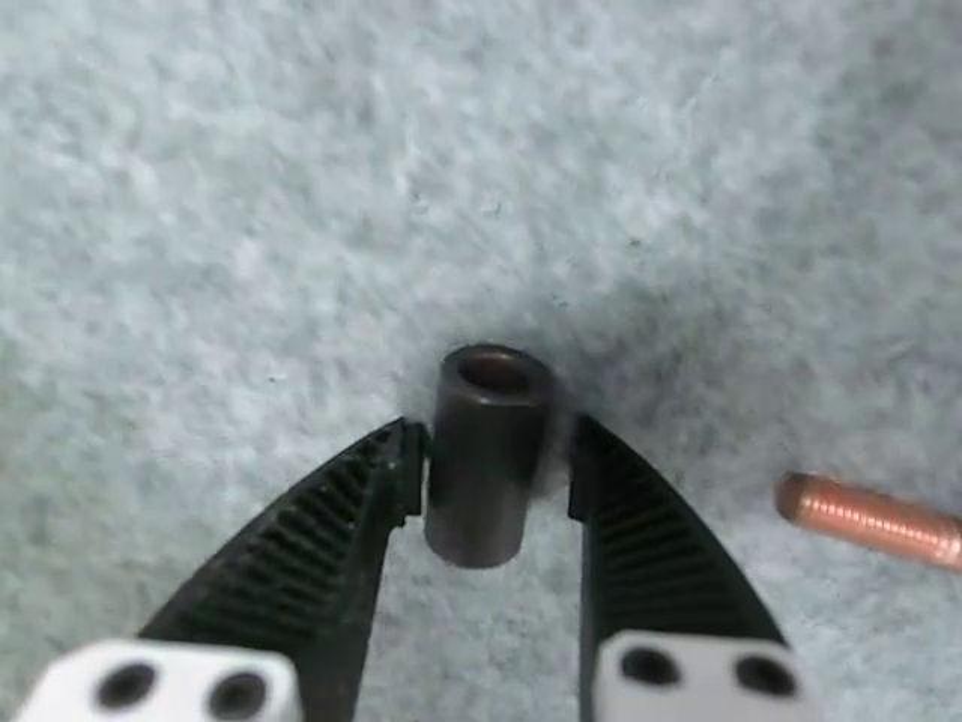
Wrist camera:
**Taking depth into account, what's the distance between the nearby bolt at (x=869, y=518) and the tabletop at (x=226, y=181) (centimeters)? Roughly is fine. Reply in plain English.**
The 3D distance between the nearby bolt at (x=869, y=518) and the tabletop at (x=226, y=181) comes to 13 cm.

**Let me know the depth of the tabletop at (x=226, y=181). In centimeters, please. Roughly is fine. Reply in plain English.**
Measured from the camera, the tabletop at (x=226, y=181) is 11 cm away.

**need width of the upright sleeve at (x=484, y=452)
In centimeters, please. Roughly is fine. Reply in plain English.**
The upright sleeve at (x=484, y=452) is roughly 2 cm across.

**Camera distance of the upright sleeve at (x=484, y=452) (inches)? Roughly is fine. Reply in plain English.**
The upright sleeve at (x=484, y=452) lies at roughly 5 in from the camera.

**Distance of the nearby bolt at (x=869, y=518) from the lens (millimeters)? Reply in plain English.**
In this image, the depth of the nearby bolt at (x=869, y=518) is roughly 125 mm.

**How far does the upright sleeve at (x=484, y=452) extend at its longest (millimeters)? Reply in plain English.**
The estimated length of the upright sleeve at (x=484, y=452) is 43 mm.

